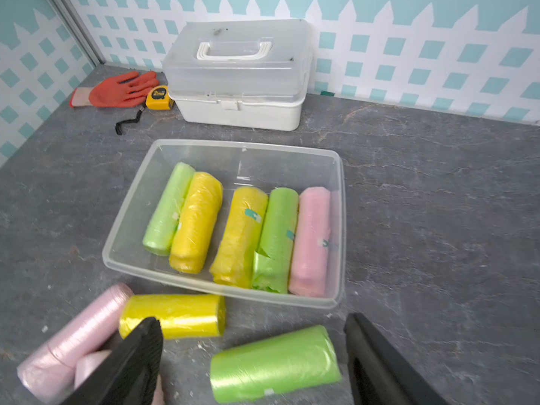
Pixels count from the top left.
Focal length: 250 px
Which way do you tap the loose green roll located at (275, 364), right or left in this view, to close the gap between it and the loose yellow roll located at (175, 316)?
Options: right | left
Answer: left
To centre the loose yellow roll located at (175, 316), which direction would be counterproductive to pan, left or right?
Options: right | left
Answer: right
